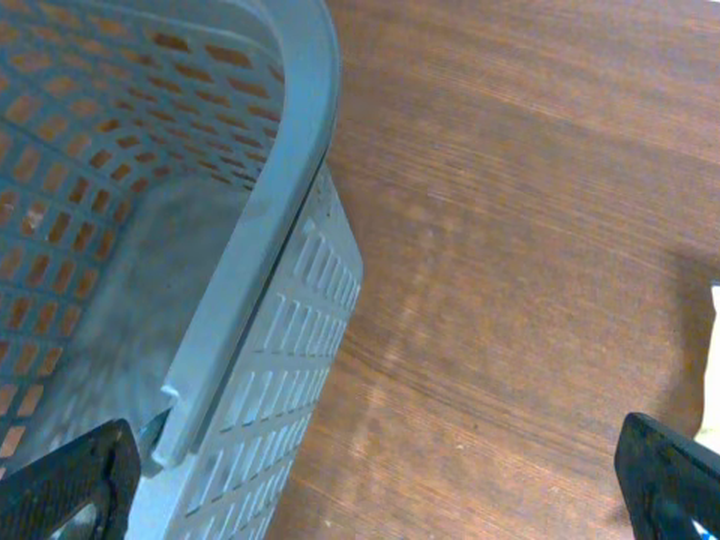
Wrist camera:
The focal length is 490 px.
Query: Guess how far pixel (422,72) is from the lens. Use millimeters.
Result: 471 mm
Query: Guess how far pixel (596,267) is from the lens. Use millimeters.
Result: 393 mm
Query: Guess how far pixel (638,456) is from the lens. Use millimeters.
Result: 85 mm
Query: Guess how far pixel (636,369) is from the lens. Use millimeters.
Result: 368 mm
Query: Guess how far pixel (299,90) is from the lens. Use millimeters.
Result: 156 mm
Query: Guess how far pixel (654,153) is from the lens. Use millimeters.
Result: 402 mm
